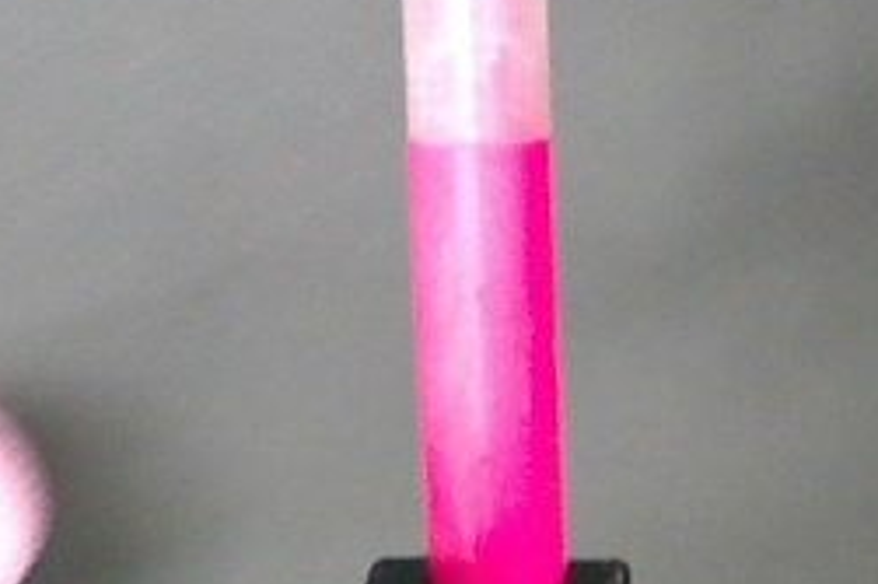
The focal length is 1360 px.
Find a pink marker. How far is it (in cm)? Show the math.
Pixel: (484, 382)
Opposite edges: (418, 394), (562, 389)
Size in the image = √((562 − 418)² + (394 − 389)²) = 144 px
True size ≈ 1.6 cm
Depth = focal length × true size / size in the image = 1360 × 1.6 / 144 = 15.1 cm
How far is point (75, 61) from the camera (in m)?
0.347
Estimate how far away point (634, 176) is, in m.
0.357
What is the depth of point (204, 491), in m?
0.385
